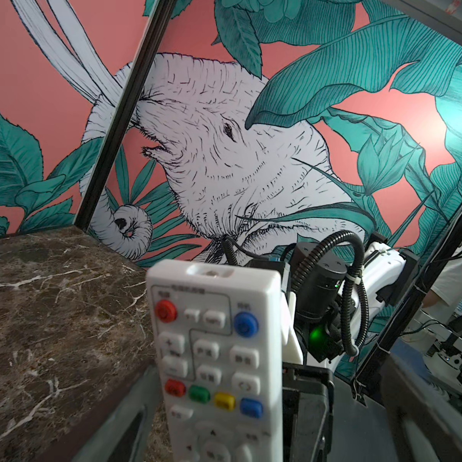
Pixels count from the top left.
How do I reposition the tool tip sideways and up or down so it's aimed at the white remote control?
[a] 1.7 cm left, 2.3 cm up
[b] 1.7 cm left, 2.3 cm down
a
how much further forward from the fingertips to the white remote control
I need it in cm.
0.6 cm
